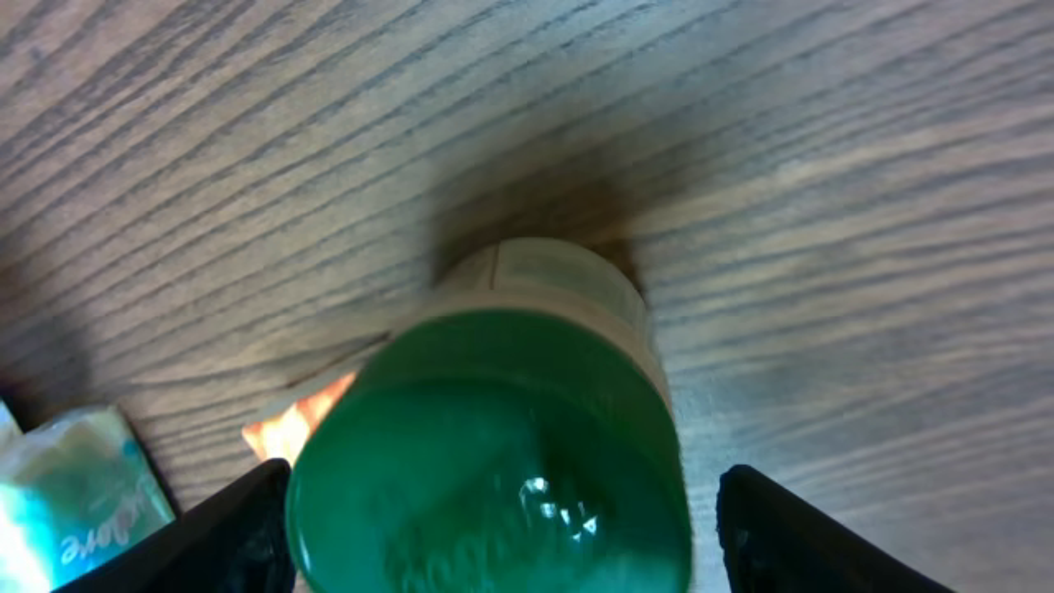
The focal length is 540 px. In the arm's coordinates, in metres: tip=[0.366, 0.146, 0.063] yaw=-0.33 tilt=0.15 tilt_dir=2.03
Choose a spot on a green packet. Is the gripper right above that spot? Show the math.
Green packet: pixel (83, 496)
Spot straight below the gripper: (521, 490)
Offset right in the image ≈ -0.145 m
Offset up in the image ≈ -0.052 m
Image right, in the arm's axes = (cos(yaw), sin(yaw)) = (cos(-0.33), sin(-0.33)) = (0.946, -0.324)
Image up, in the arm's axes = (-sin(yaw), cos(yaw)) = (0.324, 0.946)
Move = offset right · image right + offset up · image up = -0.145 · (0.946, -0.324) + (-0.052) · (0.324, 0.946) = (-0.154, -0.002) m
Target = tip + move = (0.366, 0.146) + (-0.154, -0.002) = (0.212, 0.144) m
Distance to move = √((-0.154)² + (-0.002)²) = 0.154 m
Lined up (within 0.02 m)? 0.154 ≥ 0.02, so no
